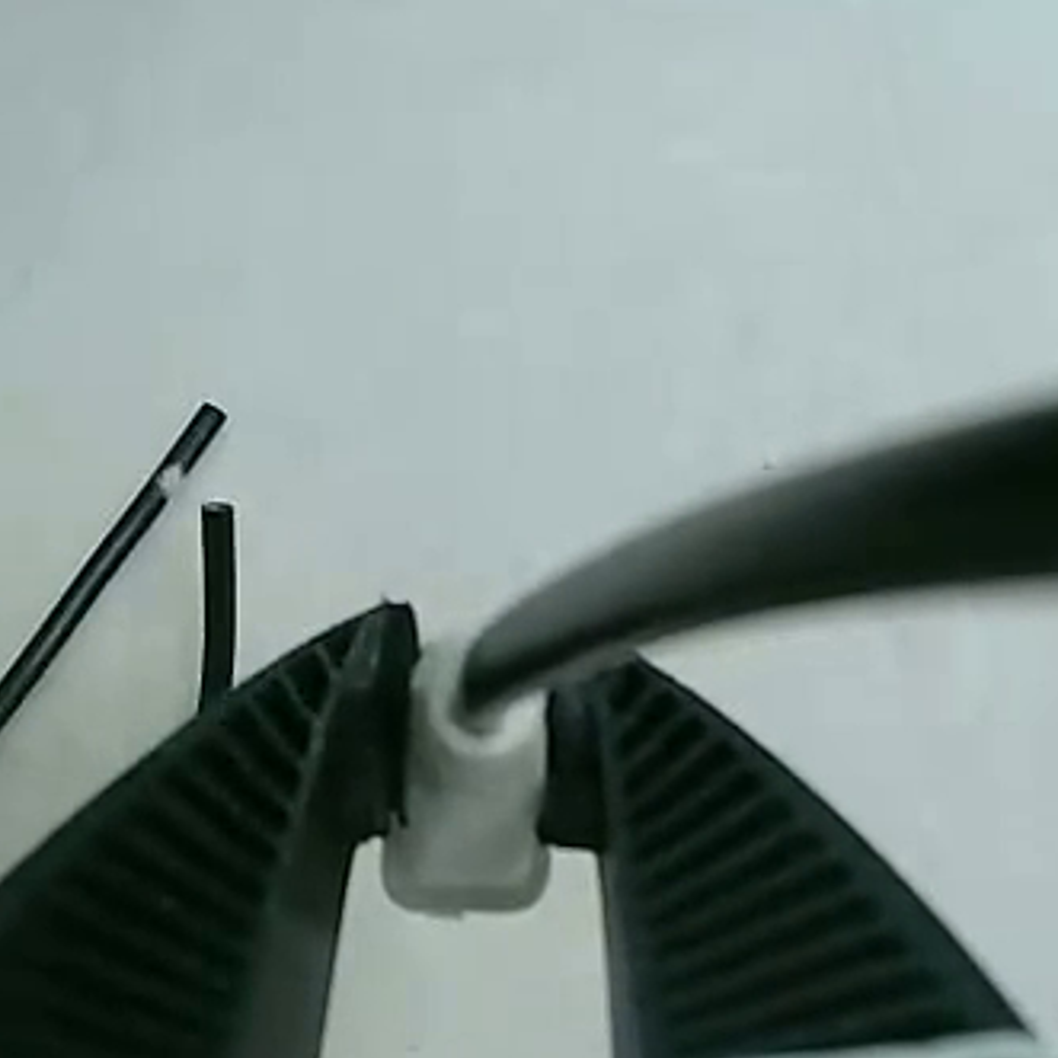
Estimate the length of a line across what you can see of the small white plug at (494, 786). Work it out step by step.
True size ≈ 1.2 cm
Edge pixels: (406, 771), (545, 795)
Size in the image = sqrt((545 - 406)^2 + (795 - 771)^2) = 141 px
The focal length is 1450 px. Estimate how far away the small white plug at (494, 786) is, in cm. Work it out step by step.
Distance = focal length * true size / size in the image = 1450 * 1.2 / 141 = 12.3 cm
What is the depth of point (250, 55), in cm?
31.2
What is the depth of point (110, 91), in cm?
31.6
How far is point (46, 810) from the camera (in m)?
0.25
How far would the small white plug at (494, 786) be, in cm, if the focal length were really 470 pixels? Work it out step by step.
Distance = focal length * true size / size in the image = 470 * 1.2 / 141 = 4.0 cm
